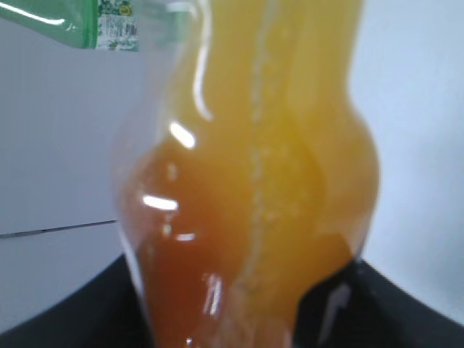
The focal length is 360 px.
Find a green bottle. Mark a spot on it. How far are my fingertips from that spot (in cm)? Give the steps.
Where the fingertips would meet: pixel (240, 267), depth ≈ 12.0 cm
Green bottle: pixel (104, 25), depth ≈ 21.0 cm
Forward = object depth - fingertip depth = 21.0 - 12.0 = 9.0 cm
Right of the fingertips ≈ -7.8 cm
Down from the fingertips ≈ -11.5 cm
Straight-line distance = √(forward² + right² + down²) = √(9.0² + (-7.8)² + (-11.5)²) = 16.6 cm
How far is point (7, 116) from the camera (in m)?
0.34
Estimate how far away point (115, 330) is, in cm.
7.5
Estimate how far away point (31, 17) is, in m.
0.21
